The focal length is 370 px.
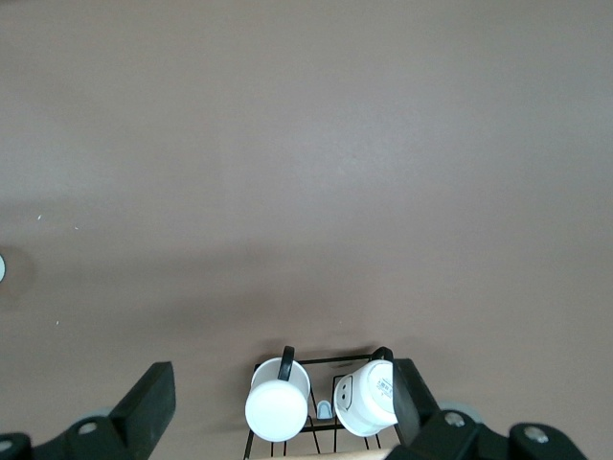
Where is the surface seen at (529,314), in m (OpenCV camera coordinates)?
(0.391, 0.148, 0.653)

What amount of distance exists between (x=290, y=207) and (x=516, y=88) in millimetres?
424

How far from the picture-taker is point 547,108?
2.012ft

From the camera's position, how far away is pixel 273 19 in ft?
1.939

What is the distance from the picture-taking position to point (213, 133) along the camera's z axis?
24.02 inches

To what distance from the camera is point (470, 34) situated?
0.598 metres

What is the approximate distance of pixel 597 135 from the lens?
2.031ft

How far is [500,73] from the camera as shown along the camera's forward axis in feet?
1.987

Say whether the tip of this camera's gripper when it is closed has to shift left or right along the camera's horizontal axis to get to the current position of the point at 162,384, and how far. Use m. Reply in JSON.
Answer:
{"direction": "left", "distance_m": 0.044}

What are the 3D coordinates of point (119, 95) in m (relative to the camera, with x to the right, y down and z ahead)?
(-0.310, -0.223, 0.601)

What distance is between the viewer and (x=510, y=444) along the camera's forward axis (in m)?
0.098

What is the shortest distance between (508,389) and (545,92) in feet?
1.716

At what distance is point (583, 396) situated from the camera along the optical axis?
2.205ft

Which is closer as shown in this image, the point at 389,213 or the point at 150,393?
the point at 150,393

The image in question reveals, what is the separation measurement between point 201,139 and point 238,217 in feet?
0.465

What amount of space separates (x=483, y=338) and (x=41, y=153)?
821 millimetres

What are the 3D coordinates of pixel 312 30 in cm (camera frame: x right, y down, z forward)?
(0.6, -32.4, 59.3)

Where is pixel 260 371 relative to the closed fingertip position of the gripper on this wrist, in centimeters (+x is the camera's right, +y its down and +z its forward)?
(-6.5, 15.8, 41.3)

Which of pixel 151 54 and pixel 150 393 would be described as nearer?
pixel 150 393

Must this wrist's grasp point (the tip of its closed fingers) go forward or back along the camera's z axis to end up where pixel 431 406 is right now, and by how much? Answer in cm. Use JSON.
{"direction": "back", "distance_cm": 4.9}

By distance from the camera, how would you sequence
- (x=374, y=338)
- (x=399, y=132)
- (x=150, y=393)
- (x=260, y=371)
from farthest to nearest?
1. (x=374, y=338)
2. (x=399, y=132)
3. (x=260, y=371)
4. (x=150, y=393)

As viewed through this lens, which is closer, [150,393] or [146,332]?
[150,393]

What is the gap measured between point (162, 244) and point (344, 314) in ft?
1.101

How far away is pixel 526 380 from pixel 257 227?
0.559m

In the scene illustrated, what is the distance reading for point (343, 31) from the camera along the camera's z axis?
594 mm

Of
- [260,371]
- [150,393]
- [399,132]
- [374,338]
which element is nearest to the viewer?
[150,393]

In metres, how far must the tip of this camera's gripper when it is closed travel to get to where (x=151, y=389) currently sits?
0.057
